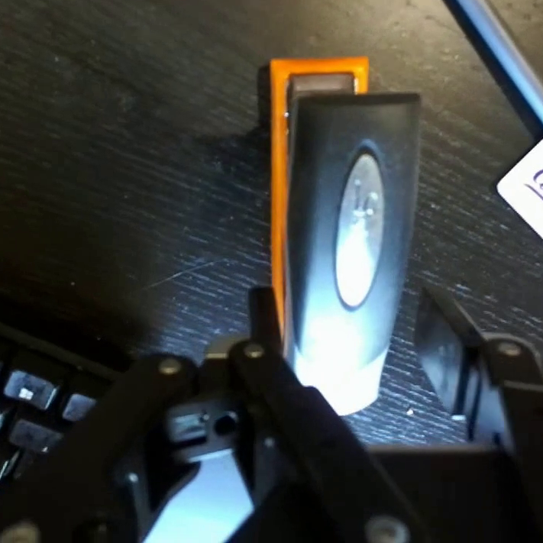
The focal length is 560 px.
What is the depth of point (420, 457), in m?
0.095
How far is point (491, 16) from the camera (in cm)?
19.8
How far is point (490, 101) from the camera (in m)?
0.216
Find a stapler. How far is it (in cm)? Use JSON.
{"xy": [344, 129], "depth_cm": 13.5}
